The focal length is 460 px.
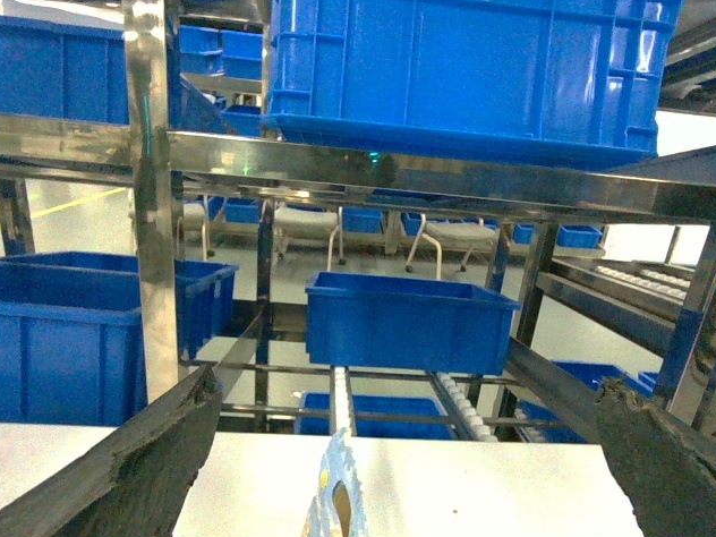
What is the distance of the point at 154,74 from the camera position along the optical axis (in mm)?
431

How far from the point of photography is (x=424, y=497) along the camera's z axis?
48.7cm

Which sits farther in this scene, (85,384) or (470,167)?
(85,384)

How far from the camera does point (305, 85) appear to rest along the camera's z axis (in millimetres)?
439

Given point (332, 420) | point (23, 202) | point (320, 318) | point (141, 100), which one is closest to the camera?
point (141, 100)

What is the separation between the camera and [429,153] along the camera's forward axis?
487 millimetres

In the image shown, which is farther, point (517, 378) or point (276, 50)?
point (517, 378)

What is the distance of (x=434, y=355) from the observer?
1.01m

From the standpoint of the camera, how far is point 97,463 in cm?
6.9

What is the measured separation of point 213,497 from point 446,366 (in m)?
0.65

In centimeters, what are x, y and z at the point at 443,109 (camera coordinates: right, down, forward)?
(8.4, -15.6, 44.8)

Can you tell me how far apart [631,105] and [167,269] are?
511mm

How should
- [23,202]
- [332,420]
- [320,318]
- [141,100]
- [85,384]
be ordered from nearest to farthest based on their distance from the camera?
[141,100] → [85,384] → [332,420] → [320,318] → [23,202]

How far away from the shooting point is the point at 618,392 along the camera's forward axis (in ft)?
0.30

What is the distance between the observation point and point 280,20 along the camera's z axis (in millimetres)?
438

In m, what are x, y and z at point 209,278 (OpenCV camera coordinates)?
(-0.314, 0.021, 0.969)

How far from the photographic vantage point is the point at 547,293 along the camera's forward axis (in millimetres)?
1194

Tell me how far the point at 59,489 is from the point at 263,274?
1194 mm

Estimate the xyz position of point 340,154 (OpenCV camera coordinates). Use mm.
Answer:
(-17, -111, 447)

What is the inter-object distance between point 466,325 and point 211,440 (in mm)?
944

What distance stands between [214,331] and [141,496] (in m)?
1.07

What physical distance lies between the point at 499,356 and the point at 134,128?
2.797 feet

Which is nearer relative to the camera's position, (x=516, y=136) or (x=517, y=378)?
(x=516, y=136)
